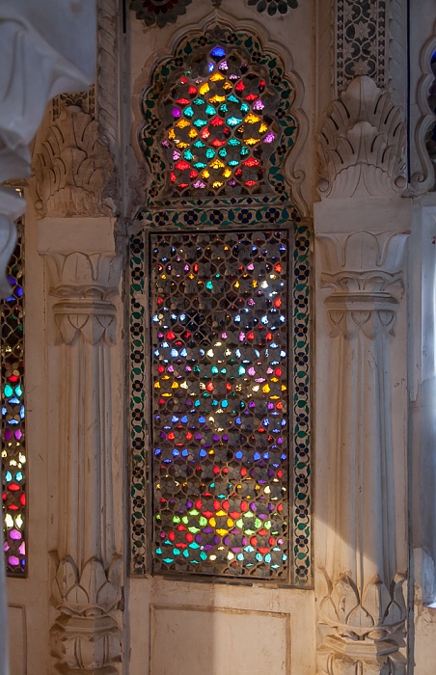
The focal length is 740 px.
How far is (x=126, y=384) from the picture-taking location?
11.8ft

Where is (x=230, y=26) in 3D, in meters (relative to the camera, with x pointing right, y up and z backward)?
(0.06, 1.43, -3.42)

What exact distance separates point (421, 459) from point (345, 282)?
892mm

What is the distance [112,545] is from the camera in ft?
11.7

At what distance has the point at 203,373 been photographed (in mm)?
3535

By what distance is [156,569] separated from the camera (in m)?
3.61

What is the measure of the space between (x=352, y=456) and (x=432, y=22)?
6.43ft

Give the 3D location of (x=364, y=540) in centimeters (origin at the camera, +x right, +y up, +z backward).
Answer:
(65, -90, -329)

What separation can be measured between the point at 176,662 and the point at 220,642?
0.81ft

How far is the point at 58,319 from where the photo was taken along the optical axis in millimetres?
3500

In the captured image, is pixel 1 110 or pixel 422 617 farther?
pixel 422 617

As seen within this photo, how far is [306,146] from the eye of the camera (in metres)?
3.40

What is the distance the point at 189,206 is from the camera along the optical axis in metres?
3.53

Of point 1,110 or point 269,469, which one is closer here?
point 1,110

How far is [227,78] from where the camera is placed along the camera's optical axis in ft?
11.4

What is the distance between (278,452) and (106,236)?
50.5 inches

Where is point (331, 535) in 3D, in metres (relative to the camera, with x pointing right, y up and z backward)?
(0.51, -0.90, -3.37)

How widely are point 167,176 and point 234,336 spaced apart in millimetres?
826

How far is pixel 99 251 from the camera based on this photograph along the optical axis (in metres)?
3.43

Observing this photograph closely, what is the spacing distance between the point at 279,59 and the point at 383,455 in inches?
73.2
